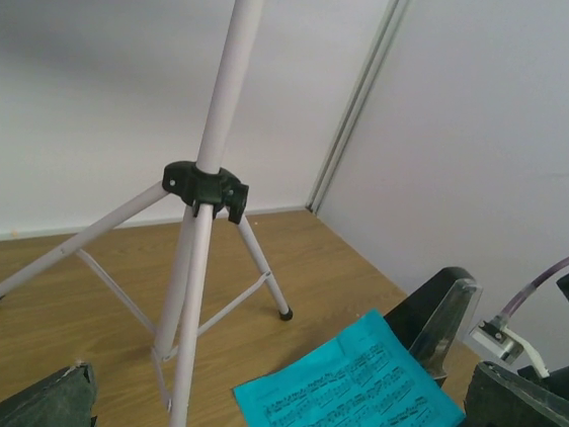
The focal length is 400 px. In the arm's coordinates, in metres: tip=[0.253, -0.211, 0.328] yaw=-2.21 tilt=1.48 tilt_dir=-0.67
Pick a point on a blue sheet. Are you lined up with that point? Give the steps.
Blue sheet: at (351, 415)
Going straight down, the gripper lands: below the image
Offset right in the image ≈ 0.180 m
Offset up in the image ≈ 0.216 m
Image right, in the arm's axes = (cos(yaw), sin(yaw)) = (cos(-2.21), sin(-2.21)) = (-0.597, -0.803)
Image up, in the arm's axes = (-sin(yaw), cos(yaw)) = (0.803, -0.597)
Move = offset right × image right + offset up × image up = 0.180 × (-0.597, -0.803) + 0.216 × (0.803, -0.597) = (0.066, -0.273) m
New position = tip + move = (0.253, -0.211) + (0.066, -0.273) = (0.319, -0.484) m
Distance to move = √(0.066² + (-0.273)²) = 0.281 m
Lined up (within 0.02 m)? 0.281 ≥ 0.02, so no
